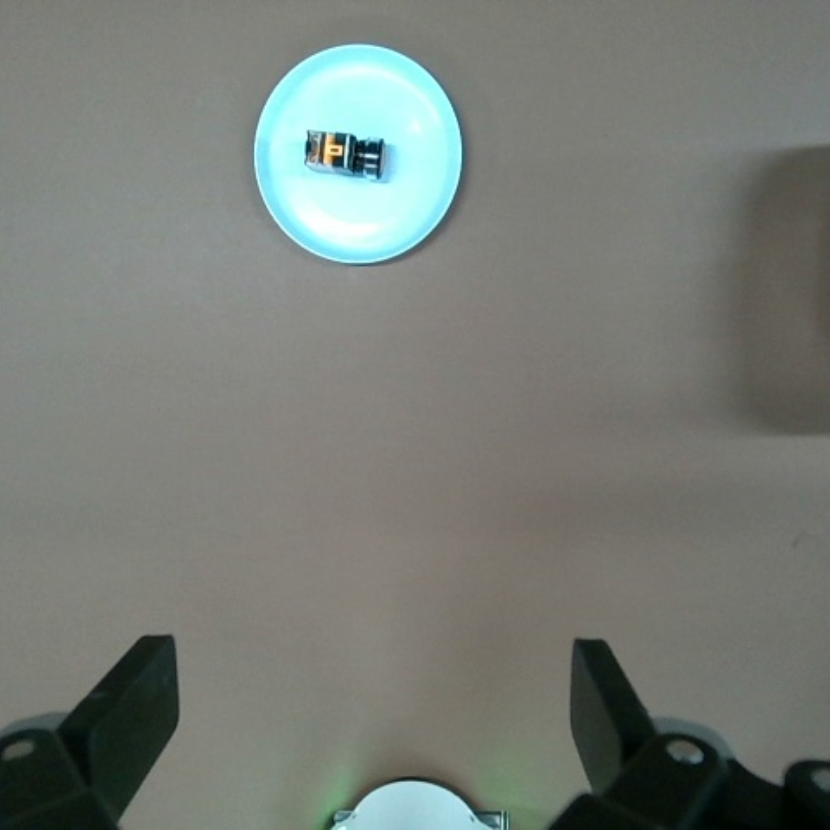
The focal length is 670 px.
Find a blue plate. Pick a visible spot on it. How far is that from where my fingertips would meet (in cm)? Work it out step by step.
Where the fingertips would meet: pixel (375, 675), depth ≈ 16.4 cm
Blue plate: pixel (360, 90), depth ≈ 59.1 cm
Forward = object depth − fingertip depth = 59.1 − 16.4 = 42.7 cm
Right of the fingertips ≈ -4.0 cm
Down from the fingertips ≈ -35.6 cm
Total distance = √(forward² + right² + down²) = √(42.7² + (-4.0)² + (-35.6)²) = 55.7 cm
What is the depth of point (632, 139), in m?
0.591
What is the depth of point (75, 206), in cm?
63.0
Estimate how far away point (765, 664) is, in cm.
66.6
